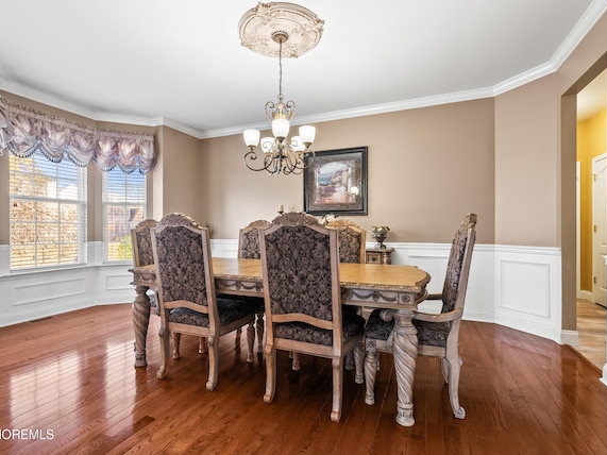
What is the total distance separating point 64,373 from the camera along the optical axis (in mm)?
2388

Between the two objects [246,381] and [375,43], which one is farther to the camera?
[375,43]

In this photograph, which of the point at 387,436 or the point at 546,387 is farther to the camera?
the point at 546,387

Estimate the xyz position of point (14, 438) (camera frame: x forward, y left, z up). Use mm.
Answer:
(1650, 1478, -1077)

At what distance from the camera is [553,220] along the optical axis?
337cm

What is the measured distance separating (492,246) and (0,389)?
4.60 meters

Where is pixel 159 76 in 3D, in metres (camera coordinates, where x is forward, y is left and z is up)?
(3.47, 1.52, 1.60)

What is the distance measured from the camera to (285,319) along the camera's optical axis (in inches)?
78.8

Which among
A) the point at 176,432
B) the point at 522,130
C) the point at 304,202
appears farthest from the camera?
the point at 304,202

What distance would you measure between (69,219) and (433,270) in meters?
4.70

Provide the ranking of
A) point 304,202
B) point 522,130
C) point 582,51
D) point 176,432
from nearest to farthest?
point 176,432 → point 582,51 → point 522,130 → point 304,202

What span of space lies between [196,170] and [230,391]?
4019 millimetres

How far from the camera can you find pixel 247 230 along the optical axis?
134 inches

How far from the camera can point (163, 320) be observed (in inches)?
93.7

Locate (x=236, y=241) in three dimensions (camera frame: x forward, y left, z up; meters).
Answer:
(5.31, 1.07, -0.23)

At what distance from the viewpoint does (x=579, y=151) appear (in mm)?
5097

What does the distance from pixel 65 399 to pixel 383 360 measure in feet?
7.45

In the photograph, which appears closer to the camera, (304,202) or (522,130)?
(522,130)

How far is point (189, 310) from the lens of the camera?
7.78 ft

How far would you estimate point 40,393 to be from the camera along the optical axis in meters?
2.10

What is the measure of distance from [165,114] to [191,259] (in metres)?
3.29

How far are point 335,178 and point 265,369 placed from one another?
282 cm

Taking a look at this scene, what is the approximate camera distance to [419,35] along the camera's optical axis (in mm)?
2820
